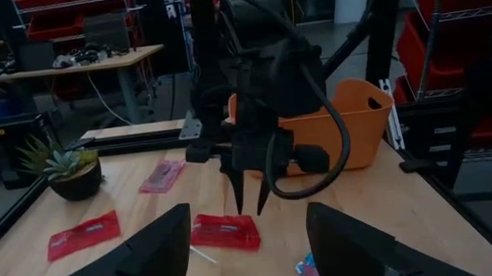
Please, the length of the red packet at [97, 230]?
Looks like 0.111 m.
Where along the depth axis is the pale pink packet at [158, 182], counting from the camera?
Looks like 0.595 m.
